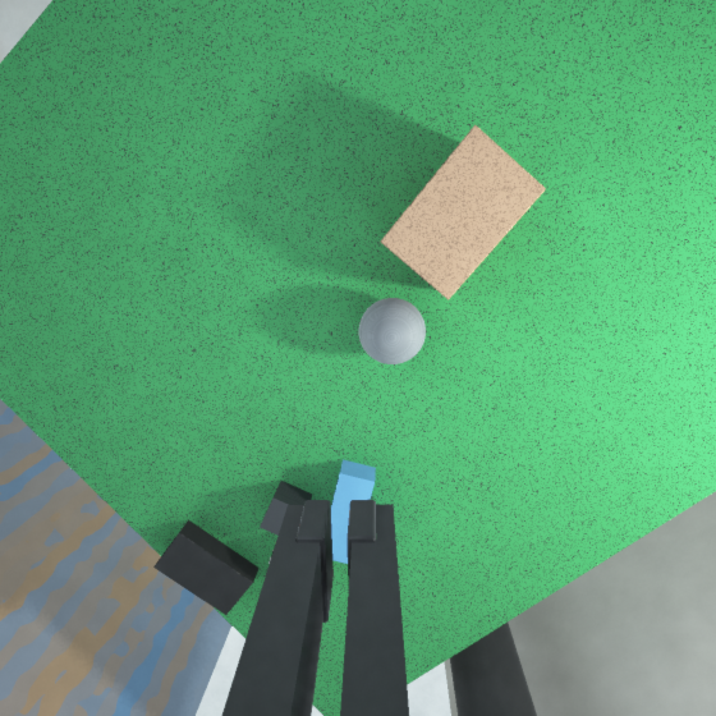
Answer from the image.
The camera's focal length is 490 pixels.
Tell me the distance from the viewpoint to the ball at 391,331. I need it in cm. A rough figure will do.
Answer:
I'd estimate 39 cm.
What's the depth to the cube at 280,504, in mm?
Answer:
The cube at 280,504 sits about 457 mm away.
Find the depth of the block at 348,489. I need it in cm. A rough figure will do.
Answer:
45 cm, roughly.
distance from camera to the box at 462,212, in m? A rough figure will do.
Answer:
0.35 m.
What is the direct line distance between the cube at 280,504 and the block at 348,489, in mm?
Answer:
It comes to 65 mm.
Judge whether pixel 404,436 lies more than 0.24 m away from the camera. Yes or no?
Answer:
Yes.
